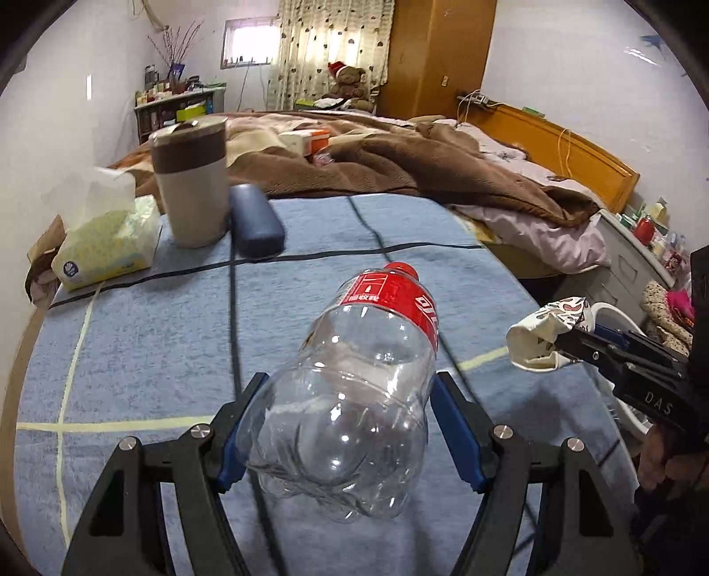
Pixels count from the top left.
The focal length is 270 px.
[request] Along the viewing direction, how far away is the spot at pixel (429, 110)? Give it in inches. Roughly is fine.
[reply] 61
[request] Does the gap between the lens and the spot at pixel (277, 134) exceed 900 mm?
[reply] no
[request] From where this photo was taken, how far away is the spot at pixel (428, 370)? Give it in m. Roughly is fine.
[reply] 0.10
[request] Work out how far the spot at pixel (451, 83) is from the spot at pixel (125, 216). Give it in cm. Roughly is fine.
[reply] 219
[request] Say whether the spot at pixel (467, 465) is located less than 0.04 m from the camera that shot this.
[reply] no
